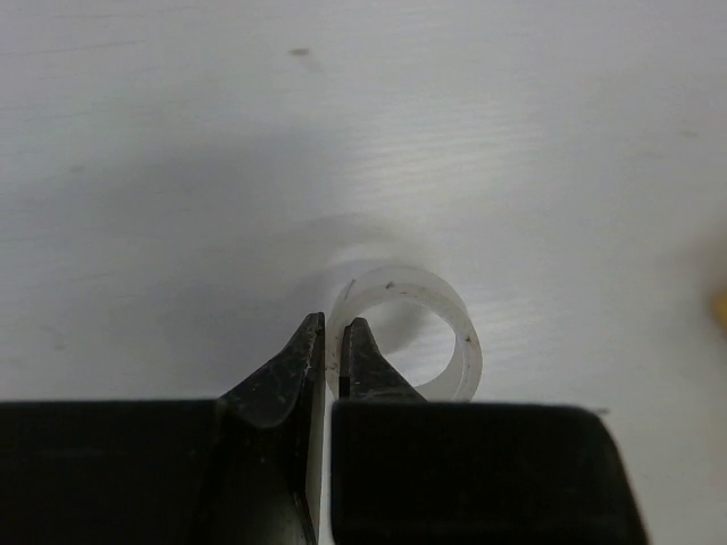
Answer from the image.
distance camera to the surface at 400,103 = 6.2 inches
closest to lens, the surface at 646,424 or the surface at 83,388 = the surface at 83,388
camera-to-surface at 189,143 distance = 6.1 inches
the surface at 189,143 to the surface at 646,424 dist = 8.7 inches
